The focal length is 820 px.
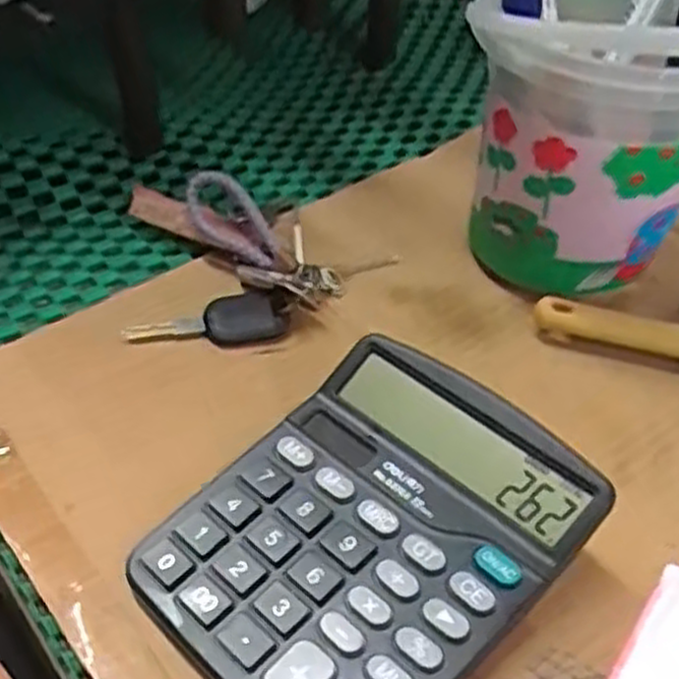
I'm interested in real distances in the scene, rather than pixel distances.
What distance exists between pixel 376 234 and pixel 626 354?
144 mm

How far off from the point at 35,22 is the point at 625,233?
307 millimetres

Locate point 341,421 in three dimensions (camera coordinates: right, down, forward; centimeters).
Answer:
(0.0, 3.3, 32.9)

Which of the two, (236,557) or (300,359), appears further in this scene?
(300,359)

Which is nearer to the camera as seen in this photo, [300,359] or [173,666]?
[173,666]

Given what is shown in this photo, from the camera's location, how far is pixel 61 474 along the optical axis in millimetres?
332

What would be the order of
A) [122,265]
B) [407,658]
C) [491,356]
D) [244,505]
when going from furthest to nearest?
1. [122,265]
2. [491,356]
3. [244,505]
4. [407,658]

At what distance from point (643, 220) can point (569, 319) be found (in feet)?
0.17

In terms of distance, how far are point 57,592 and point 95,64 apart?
35.8 cm

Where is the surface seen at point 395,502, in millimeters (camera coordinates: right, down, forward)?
(21, 61, 305)

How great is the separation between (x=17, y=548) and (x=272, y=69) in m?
0.41

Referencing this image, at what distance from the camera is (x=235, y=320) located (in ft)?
1.32

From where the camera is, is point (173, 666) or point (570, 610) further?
point (570, 610)

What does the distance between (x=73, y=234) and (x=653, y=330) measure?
30.5 cm

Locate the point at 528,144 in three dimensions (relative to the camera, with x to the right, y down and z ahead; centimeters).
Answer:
(8.1, -8.4, 39.4)

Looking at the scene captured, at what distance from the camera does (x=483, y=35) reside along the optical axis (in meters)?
0.40

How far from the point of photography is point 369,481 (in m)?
0.31

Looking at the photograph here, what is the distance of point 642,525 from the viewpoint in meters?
0.34

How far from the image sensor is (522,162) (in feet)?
1.31

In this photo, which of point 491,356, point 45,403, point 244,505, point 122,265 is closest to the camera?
point 244,505

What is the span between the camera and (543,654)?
0.953 ft

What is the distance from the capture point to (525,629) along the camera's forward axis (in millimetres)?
297

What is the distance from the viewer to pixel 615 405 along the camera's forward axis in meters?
0.39
